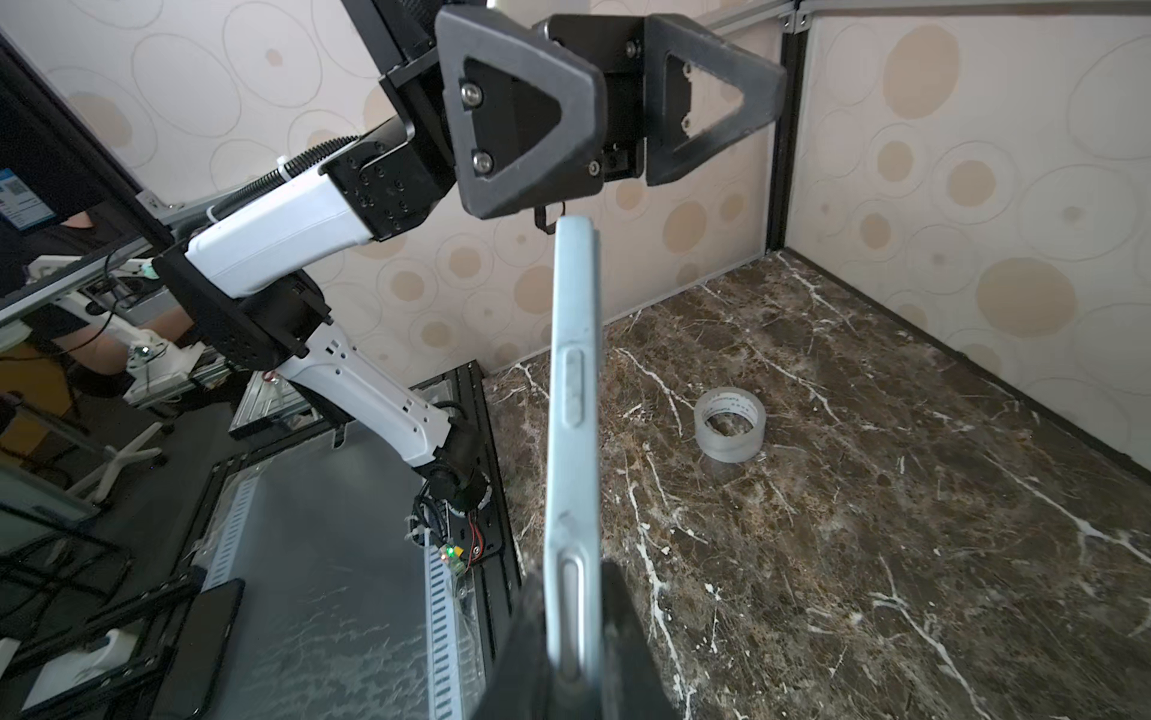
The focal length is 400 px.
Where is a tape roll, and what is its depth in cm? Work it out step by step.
Pixel: (733, 448)
Edge pixels: (729, 387), (729, 462)
Size in pixels = 462 - 387 = 75 px
Actual size ≈ 10.5 cm
Depth = focal length * actual size / size in pixels = 400 * 10.5 / 75 = 56.0 cm
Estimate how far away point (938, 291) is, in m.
0.64
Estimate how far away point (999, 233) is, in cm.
53.5
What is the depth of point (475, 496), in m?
0.60
